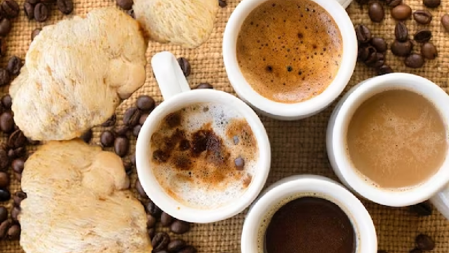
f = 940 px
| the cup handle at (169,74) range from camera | 19.5 in |
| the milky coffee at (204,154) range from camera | 20.3 in |
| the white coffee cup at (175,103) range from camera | 19.6 in |
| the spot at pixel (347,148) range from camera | 20.0 in |
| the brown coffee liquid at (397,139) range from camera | 19.8 in |
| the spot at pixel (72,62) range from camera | 19.8 in |
